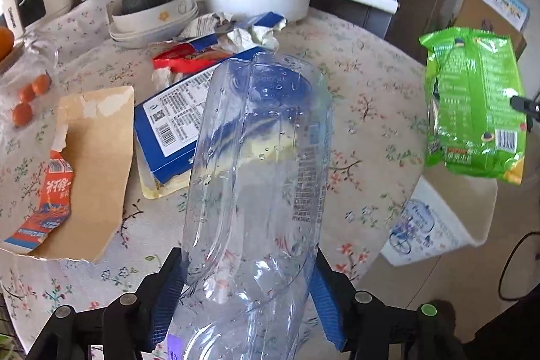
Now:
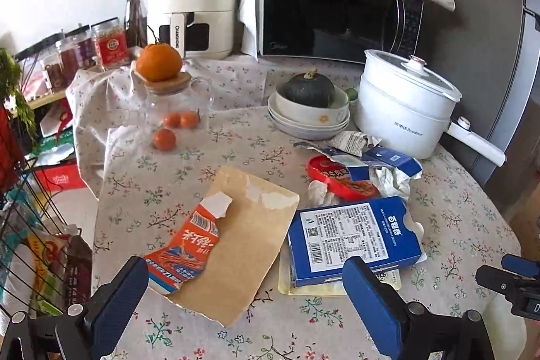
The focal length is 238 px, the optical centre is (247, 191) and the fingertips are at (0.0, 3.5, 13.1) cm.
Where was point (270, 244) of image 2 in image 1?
[121, 151]
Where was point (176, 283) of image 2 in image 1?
[40, 237]
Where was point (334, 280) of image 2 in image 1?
[205, 158]
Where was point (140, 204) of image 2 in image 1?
[13, 184]
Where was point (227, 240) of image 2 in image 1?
[83, 171]
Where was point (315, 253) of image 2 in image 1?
[165, 135]
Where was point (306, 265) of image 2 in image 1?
[158, 152]
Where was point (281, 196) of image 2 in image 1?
[115, 96]
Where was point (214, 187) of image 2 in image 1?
[58, 125]
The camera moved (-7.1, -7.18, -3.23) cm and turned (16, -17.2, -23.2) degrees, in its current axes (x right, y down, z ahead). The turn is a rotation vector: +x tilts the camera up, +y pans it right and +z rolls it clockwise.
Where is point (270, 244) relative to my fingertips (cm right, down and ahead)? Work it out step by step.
In image 1: (121, 151)
Lens distortion: too large to triangulate
Estimated depth ≈ 27.3 cm
Right of the camera = (x − centre x) × depth / focal length = (270 − 247) × 27.3 / 238 = 2.6 cm
Down from the camera = (y − centre y) × depth / focal length = (244 − 191) × 27.3 / 238 = 6.1 cm
From the fingertips = (right, down, depth) − fingertips = (2.6, 6.1, 27.3) − (0.0, 3.5, 13.1) = (2.6, 2.6, 14.2) cm
Between the fingers? no
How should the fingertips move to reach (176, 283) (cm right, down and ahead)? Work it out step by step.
In image 1: (40, 237)
Lens distortion: too large to triangulate
Estimated depth ≈ 21.8 cm
Right of the camera ≈ -7.1 cm
Down from the camera ≈ 9.2 cm
From the fingertips = (right, down, depth) − fingertips = (-7.1, 9.2, 21.8) − (0.0, 3.5, 13.1) = (-7.1, 5.7, 8.7) cm
Between the fingers? no
